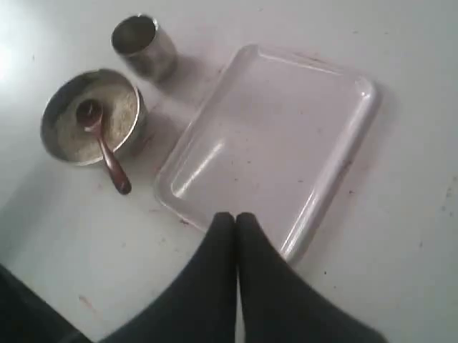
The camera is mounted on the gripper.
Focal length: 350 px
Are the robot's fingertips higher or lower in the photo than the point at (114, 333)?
Higher.
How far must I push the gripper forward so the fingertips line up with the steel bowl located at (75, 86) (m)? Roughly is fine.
0.39 metres.
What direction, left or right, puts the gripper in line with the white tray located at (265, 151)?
Right.
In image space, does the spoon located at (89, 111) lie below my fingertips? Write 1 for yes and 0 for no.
0.
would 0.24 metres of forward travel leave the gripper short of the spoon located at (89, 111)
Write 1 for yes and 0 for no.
1
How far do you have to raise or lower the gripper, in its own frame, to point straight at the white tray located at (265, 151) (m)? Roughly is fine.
0.08 metres down.
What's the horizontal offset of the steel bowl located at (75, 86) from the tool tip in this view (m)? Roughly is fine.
0.20 metres to the left.
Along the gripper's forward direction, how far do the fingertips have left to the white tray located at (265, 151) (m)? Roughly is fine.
0.32 metres.
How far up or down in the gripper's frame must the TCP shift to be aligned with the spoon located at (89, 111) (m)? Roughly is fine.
0.04 metres down.
